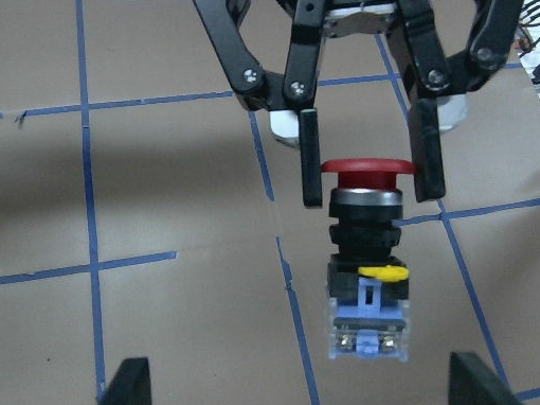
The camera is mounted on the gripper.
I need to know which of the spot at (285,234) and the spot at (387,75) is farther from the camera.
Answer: As for the spot at (285,234) and the spot at (387,75), the farther away is the spot at (387,75).
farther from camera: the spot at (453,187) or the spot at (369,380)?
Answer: Of the two, the spot at (453,187) and the spot at (369,380), the farther is the spot at (453,187).
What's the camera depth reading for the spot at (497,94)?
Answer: The distance between the lens and the spot at (497,94) is 79.1 cm.
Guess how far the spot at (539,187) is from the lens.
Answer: From where the picture was taken, the spot at (539,187) is about 73.0 cm away.
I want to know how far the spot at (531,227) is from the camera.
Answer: Looking through the camera, the spot at (531,227) is about 70.1 cm away.
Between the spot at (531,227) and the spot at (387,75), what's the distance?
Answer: The actual distance between the spot at (531,227) and the spot at (387,75) is close to 30.8 cm.
